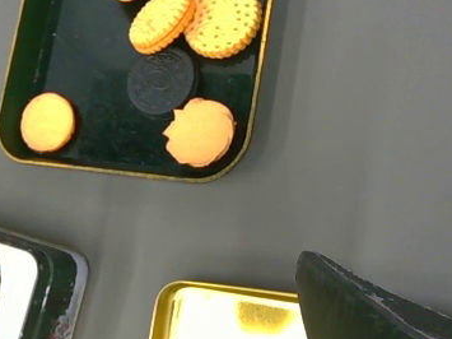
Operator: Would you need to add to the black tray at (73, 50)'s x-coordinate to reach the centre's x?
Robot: yes
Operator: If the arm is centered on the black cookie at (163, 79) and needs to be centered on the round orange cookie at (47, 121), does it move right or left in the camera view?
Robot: left
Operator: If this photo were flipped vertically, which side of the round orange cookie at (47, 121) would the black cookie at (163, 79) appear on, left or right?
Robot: right
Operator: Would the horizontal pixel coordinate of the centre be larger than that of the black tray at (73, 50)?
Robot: yes
